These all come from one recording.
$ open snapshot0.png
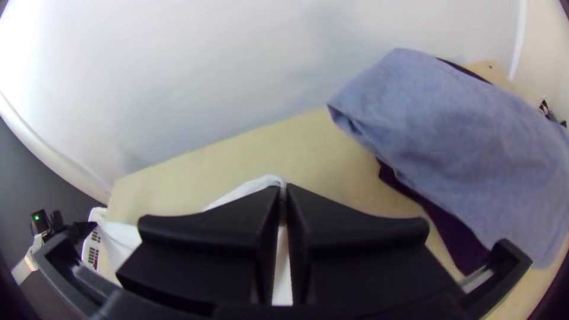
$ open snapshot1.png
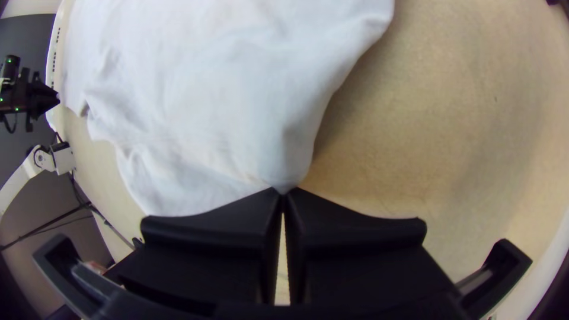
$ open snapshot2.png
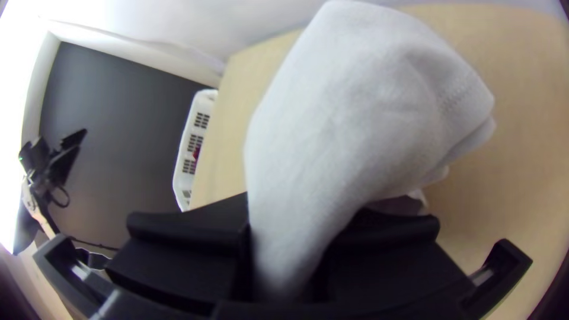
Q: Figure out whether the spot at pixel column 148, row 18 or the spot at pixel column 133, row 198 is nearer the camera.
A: The spot at pixel column 148, row 18.
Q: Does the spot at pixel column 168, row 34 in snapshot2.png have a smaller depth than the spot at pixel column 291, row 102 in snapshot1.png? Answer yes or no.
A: No.
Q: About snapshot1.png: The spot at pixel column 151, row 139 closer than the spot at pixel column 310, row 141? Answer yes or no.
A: No.
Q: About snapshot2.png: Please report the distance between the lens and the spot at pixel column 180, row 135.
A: Approximately 1.502 m.
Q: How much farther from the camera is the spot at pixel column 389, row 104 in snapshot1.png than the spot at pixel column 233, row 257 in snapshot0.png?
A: 0.057 m.
